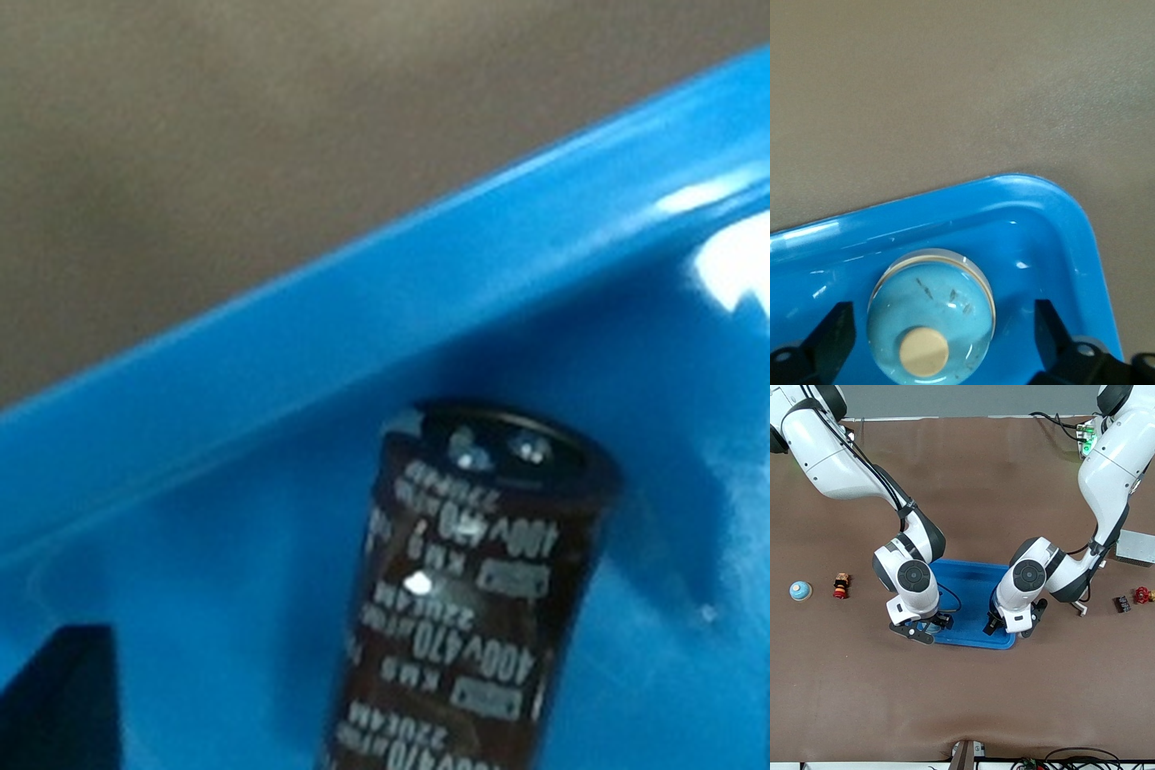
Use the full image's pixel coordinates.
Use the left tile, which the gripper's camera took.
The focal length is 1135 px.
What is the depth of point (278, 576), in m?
0.156
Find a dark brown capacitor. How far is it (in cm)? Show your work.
Location: (447, 675)
Endpoints: (348, 646), (549, 697)
Apparent span = sqrt((549 - 348)**2 + (697 - 646)**2) = 207 px
Actual span ~ 2.5 cm
Distance = focal length * actual span / apparent span = 1135 * 2.5 / 207 = 13.7 cm
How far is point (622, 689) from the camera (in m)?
0.164
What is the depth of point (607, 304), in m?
0.150
